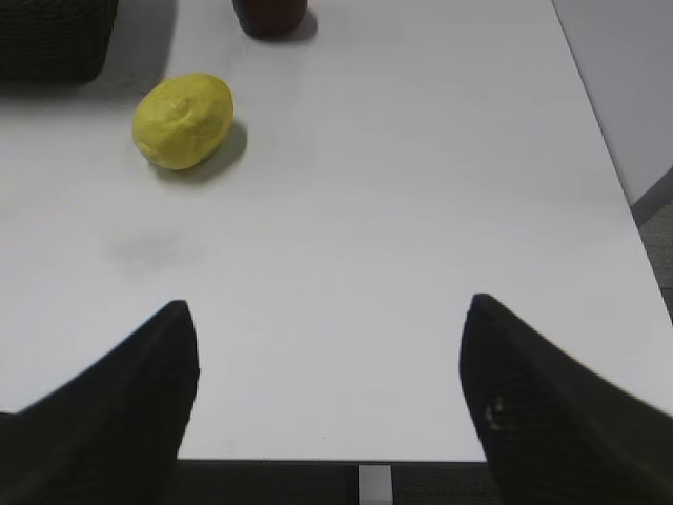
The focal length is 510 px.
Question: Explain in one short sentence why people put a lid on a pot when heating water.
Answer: A lid traps heat so the water boils faster.

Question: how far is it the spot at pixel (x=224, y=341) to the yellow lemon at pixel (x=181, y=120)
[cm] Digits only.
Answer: 18.3

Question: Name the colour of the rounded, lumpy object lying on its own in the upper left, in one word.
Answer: Yellow

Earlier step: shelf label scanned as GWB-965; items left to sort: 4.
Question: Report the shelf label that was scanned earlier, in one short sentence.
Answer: The scanned shelf label was GWB-965.

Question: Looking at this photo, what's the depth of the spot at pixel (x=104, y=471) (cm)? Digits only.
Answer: 7.3

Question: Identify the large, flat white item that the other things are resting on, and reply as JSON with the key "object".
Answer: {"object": "table"}

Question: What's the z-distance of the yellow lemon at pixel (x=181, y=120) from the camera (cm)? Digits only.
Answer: 42.0

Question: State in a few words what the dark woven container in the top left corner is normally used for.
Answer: holding or storing things

